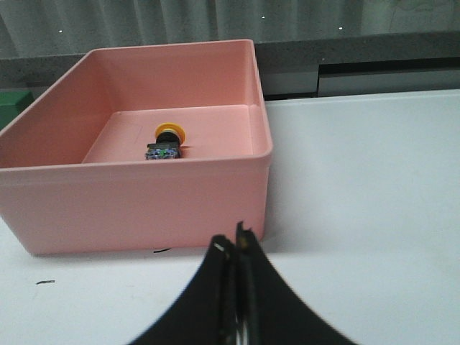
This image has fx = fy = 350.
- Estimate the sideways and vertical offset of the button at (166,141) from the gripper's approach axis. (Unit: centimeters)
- Left: 8.1 cm and down: 5.5 cm.
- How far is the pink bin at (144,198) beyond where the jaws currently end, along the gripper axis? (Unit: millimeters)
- 159 mm.
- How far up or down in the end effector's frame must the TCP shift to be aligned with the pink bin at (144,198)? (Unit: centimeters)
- Down: 5.4 cm.
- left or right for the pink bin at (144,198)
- Left.
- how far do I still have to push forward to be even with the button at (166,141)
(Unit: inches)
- 12.5 in.
